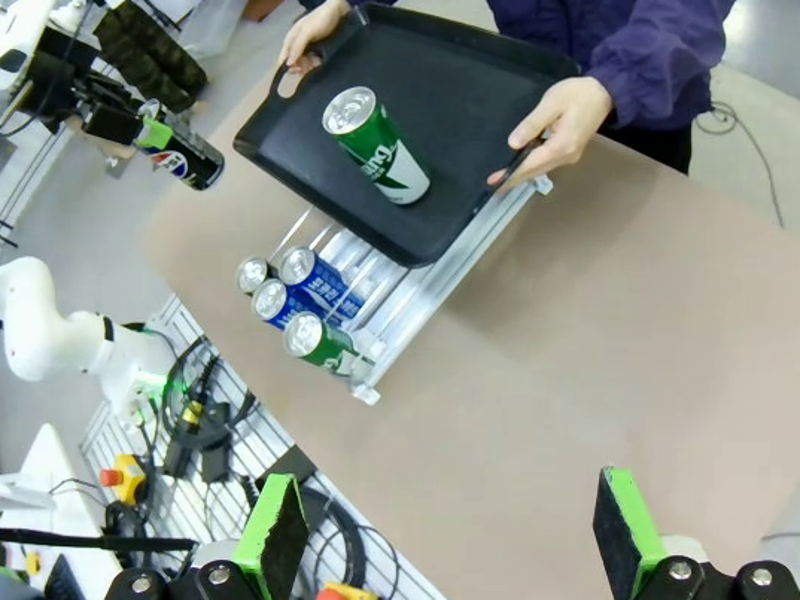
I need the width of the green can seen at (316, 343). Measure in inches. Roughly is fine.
2
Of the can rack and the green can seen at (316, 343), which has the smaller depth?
green can
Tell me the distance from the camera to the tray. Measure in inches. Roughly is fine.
24
